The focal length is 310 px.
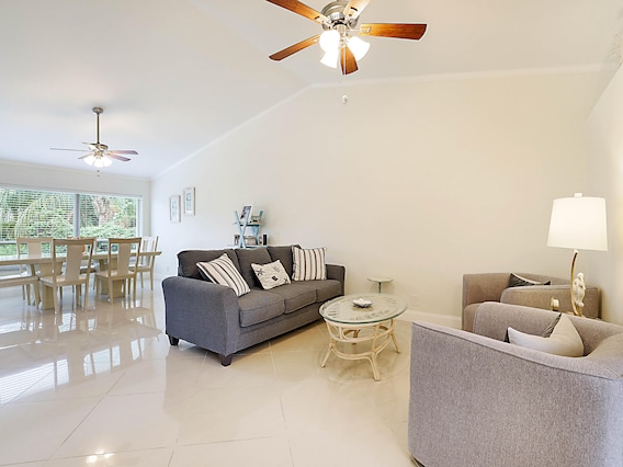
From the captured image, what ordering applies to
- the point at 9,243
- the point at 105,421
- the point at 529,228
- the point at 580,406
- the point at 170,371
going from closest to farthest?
the point at 580,406 < the point at 105,421 < the point at 170,371 < the point at 529,228 < the point at 9,243

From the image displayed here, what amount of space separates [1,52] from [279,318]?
370 centimetres

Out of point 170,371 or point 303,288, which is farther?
point 303,288

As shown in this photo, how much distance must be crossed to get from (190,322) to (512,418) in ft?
8.50

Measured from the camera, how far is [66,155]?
17.6 feet

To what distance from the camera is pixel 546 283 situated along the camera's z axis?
117 inches

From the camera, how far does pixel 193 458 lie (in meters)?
1.65

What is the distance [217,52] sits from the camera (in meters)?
3.64

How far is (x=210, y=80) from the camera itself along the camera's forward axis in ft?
13.5

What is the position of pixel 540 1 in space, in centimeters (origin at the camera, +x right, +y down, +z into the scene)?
(176, -179, 247)

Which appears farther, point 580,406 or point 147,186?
point 147,186

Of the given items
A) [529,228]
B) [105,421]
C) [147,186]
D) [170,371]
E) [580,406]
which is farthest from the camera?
[147,186]

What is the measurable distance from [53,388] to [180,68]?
3.49 meters

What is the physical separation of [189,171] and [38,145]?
2.45 metres

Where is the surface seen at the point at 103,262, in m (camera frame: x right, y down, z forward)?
(-3.60, 0.50, 5.30)

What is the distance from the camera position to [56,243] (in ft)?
13.4

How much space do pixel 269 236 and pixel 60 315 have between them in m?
3.15

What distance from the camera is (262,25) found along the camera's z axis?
3.24 meters

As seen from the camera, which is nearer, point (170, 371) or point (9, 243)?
point (170, 371)

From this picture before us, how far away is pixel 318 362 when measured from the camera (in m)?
2.86

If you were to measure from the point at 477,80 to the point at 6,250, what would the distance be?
7734 millimetres

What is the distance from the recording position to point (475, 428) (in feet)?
4.47

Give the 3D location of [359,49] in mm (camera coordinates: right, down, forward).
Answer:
(335, -1300, 2228)
